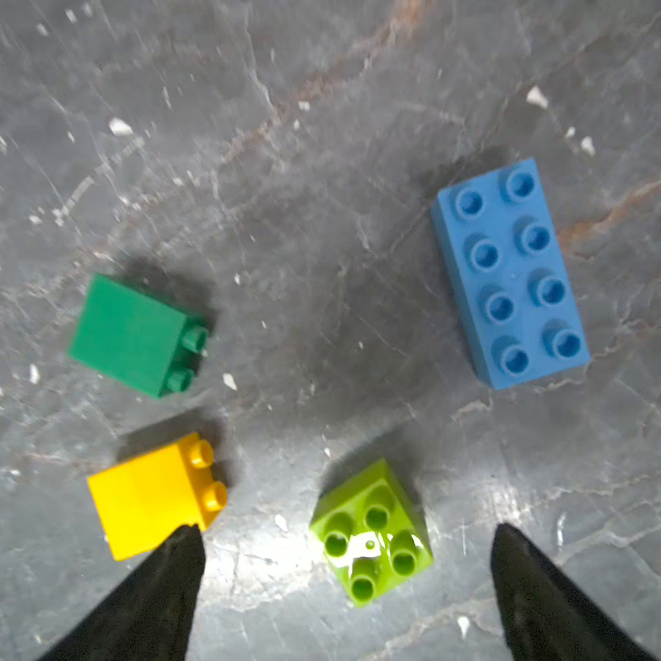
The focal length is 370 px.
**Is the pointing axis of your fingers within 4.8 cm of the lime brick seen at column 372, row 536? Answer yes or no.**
yes

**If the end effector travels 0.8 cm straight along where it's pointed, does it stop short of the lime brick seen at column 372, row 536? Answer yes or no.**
yes

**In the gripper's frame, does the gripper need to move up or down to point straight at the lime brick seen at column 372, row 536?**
down

